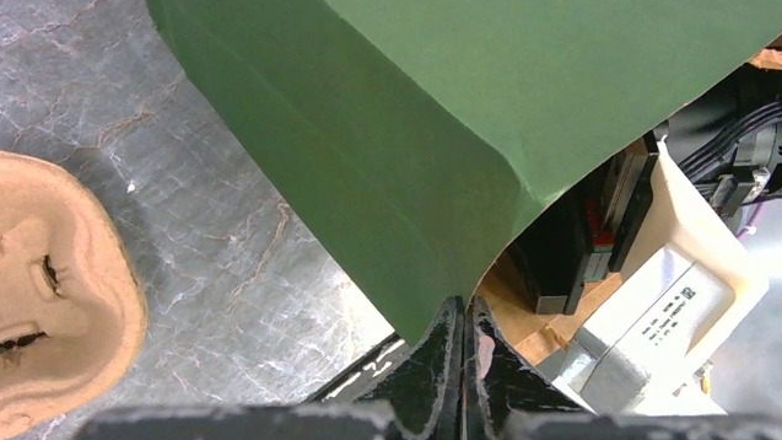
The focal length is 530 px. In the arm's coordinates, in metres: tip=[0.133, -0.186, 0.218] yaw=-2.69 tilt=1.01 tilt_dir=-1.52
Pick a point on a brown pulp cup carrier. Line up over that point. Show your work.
Brown pulp cup carrier: at (41, 289)
Where the gripper would land: (406, 297)
Error right in the image ≈ -0.116 m
Error up in the image ≈ -0.001 m
Image right, in the arm's axes = (cos(yaw), sin(yaw)) = (cos(-2.69), sin(-2.69)) = (-0.900, -0.436)
Image up, in the arm's axes = (-sin(yaw), cos(yaw)) = (0.436, -0.900)
Move = error right × image right + error up × image up = -0.116 × (-0.900, -0.436) + (-0.001) × (0.436, -0.900) = (0.104, 0.051) m
Goal = tip + move = (0.133, -0.186) + (0.104, 0.051) = (0.237, -0.135) m
Length of the move = √(0.104² + 0.051²) = 0.116 m
Already lined up (within 0.02 m)? 0.116 ≥ 0.02, so no
